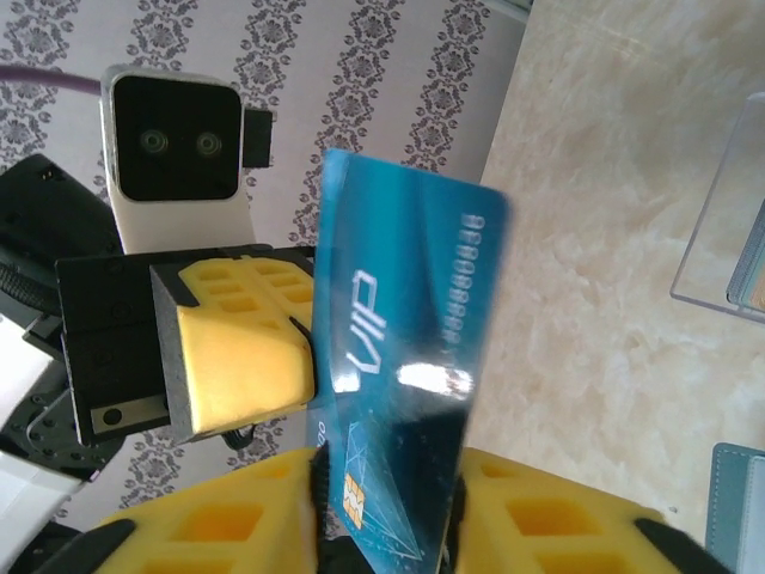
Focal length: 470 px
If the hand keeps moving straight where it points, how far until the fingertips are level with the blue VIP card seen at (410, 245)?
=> Around 0.7 cm
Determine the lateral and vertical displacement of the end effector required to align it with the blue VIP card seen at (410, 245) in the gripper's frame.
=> Right by 0.4 cm, then up by 4.5 cm
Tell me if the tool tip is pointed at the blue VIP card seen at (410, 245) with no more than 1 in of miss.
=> No
